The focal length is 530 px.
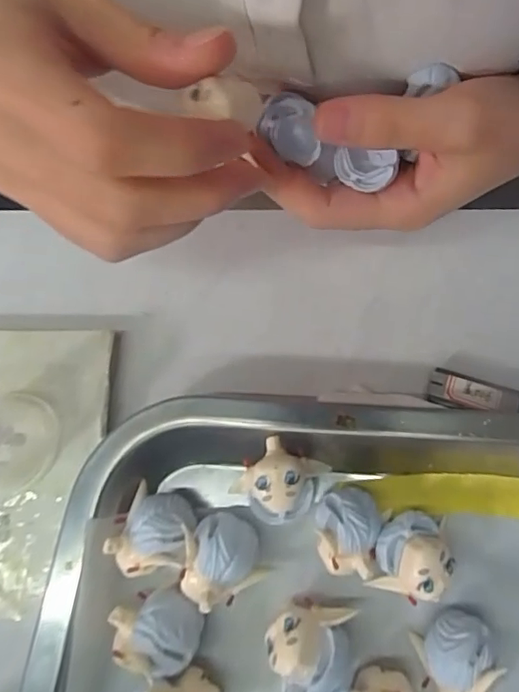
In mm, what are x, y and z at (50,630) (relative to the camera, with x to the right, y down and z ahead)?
(-63, 88, 209)

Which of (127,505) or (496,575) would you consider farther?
(127,505)

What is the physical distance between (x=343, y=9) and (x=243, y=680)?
0.770ft

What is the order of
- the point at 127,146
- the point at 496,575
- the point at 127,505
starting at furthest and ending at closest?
the point at 127,505
the point at 496,575
the point at 127,146

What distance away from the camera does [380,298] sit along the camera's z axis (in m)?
0.237

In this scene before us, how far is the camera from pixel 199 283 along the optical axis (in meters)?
0.251

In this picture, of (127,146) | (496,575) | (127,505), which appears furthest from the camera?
(127,505)

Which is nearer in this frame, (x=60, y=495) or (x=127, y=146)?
(x=127, y=146)

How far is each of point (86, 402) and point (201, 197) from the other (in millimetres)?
109

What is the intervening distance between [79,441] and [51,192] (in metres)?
0.106

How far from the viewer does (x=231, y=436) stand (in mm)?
232

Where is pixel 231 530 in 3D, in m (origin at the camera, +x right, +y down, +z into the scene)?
(-0.006, 0.061, 0.206)

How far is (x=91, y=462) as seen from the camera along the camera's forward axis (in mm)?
220

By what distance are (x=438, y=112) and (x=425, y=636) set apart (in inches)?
7.17

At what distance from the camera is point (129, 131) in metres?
0.136

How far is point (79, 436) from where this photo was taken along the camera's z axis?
0.234m

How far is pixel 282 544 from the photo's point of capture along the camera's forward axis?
219 mm

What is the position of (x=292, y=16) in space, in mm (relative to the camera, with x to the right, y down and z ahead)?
(11, -111, 163)

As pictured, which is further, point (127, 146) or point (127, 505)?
point (127, 505)

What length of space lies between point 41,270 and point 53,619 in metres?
0.137

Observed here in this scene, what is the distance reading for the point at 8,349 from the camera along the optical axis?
249 millimetres

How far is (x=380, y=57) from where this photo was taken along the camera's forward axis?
180 millimetres

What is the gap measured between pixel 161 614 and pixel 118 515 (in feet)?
0.125
